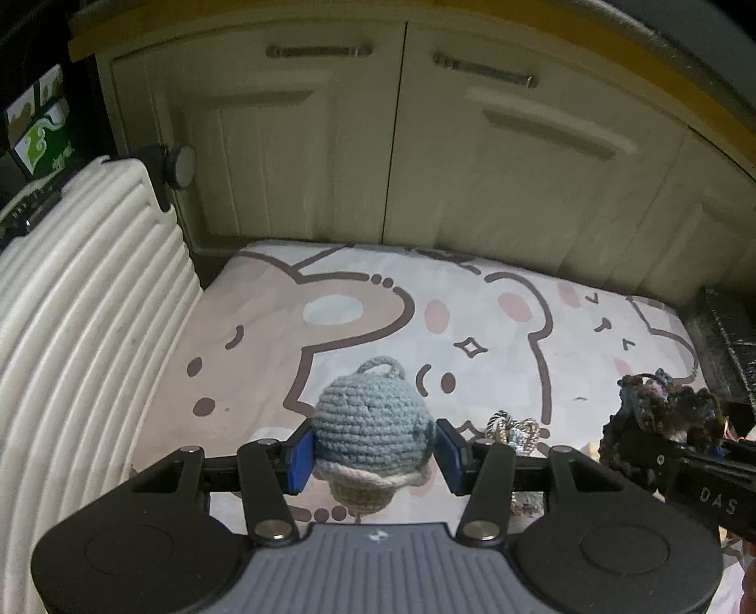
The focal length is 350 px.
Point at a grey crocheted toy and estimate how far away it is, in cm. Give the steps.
Pixel: (373, 427)
Edge pixels: (333, 381), (398, 487)
Size in pixels = √((398 − 333)² + (487 − 381)²) = 124 px
Real size ≈ 4.8 cm
Depth = focal length × real size / size in pixels = 350 × 4.8 / 124 = 13.5 cm
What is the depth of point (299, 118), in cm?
32.0
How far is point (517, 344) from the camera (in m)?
0.38
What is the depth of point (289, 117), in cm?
31.8
